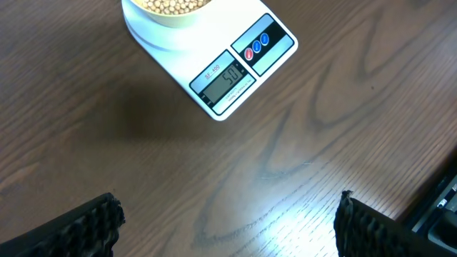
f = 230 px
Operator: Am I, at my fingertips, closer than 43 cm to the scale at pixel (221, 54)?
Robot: yes
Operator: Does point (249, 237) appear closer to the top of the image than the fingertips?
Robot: no
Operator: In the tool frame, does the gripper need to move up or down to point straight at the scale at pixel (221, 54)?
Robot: up
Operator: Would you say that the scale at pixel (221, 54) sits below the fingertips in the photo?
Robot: no
